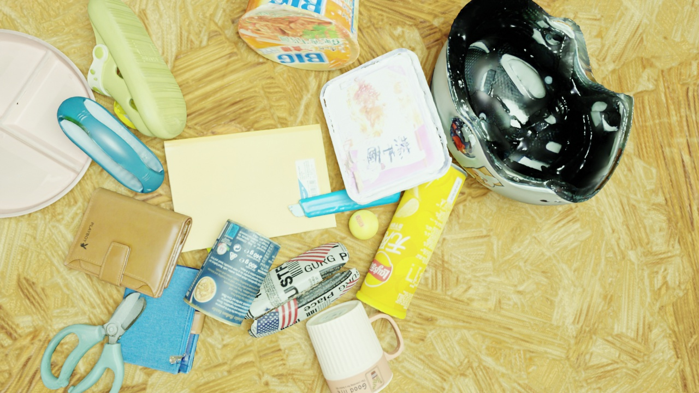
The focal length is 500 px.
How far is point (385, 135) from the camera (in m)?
0.615
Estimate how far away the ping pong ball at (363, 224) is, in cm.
67.7
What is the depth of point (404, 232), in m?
0.635
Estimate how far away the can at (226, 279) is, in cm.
60.7
